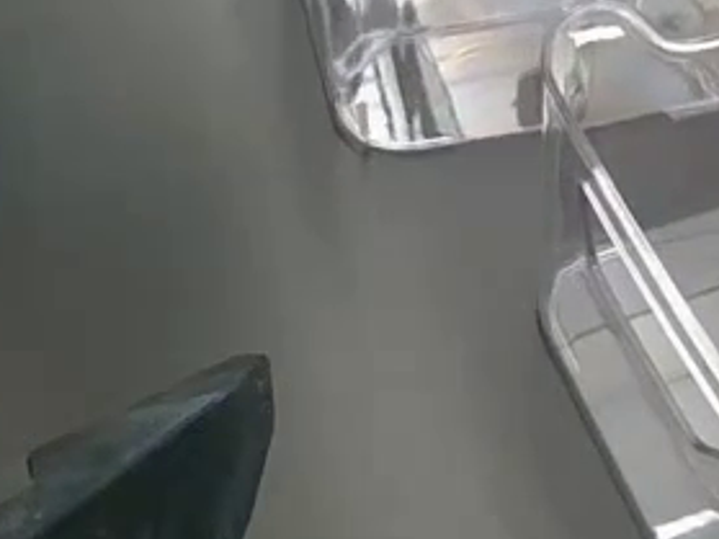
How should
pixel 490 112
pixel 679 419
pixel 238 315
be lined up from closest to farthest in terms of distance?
pixel 679 419 → pixel 238 315 → pixel 490 112

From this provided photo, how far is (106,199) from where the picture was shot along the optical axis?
32.2 centimetres

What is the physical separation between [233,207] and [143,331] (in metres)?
0.057

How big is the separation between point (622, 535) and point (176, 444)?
191 millimetres

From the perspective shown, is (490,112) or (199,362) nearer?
(199,362)

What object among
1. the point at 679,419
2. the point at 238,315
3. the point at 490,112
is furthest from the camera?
the point at 490,112

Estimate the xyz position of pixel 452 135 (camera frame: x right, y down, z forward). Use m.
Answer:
(0.038, -0.053, 0.332)

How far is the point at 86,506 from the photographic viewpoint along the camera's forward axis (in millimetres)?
72

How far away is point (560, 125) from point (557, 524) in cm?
12.0

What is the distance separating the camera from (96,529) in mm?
73

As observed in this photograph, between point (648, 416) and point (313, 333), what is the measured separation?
112mm

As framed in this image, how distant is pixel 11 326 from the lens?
292 mm

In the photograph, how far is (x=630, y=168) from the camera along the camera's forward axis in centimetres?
32.2

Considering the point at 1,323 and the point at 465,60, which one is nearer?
the point at 1,323

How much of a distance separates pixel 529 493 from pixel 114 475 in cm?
19.3

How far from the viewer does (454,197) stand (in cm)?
31.4

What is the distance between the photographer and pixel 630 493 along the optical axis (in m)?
0.244

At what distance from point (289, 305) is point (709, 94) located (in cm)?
20.6

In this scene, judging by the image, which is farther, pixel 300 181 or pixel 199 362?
pixel 300 181

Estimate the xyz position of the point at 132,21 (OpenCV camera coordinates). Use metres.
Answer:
(-0.096, -0.108, 0.380)

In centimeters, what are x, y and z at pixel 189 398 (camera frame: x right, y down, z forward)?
(-1.8, 1.4, 9.4)

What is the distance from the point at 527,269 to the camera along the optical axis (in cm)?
29.4

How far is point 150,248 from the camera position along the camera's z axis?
1.008 feet
